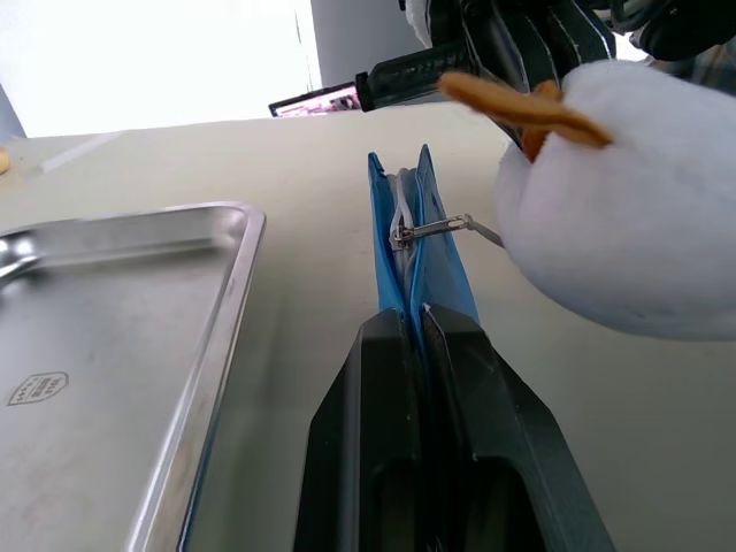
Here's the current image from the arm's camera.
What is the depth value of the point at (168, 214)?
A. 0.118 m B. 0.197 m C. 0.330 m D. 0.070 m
C
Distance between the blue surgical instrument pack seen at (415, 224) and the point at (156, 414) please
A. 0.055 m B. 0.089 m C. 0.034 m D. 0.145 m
D
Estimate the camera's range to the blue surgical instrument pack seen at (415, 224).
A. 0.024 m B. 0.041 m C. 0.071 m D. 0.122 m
D
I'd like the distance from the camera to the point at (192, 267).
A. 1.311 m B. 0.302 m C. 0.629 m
B
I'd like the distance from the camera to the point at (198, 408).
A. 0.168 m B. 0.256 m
A
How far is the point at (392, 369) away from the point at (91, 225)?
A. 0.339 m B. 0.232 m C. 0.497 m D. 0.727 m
A
